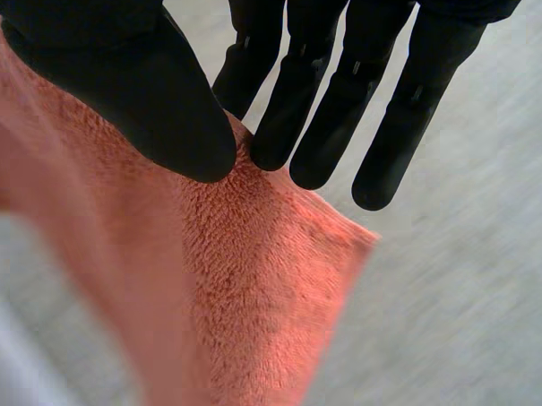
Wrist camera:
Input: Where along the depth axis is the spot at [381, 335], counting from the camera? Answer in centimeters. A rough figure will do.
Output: 54cm
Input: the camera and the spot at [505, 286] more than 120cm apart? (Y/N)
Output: N
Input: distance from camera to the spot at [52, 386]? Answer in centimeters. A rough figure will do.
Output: 54cm
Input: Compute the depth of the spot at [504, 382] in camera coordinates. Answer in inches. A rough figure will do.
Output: 20in
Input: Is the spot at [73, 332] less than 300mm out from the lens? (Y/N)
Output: N
